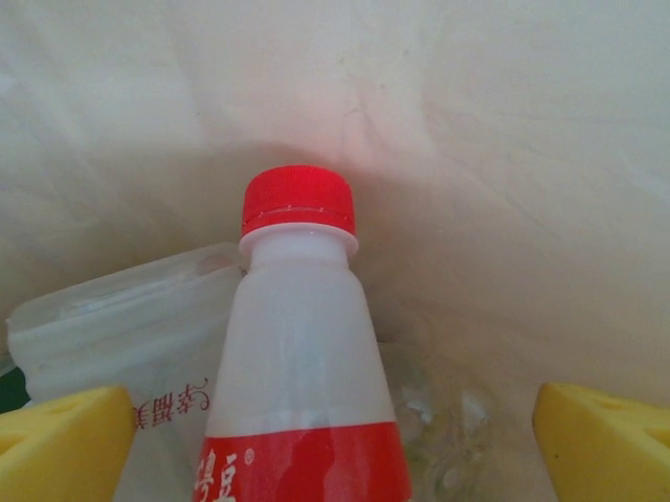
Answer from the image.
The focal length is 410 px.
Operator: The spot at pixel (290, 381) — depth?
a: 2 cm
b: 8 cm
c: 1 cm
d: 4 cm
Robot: b
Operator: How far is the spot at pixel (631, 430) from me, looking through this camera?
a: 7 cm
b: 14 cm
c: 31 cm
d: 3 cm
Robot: a
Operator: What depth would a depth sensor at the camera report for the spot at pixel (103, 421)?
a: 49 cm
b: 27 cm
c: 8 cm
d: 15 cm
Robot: c
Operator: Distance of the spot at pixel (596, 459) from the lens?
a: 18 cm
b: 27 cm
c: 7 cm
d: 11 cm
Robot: c
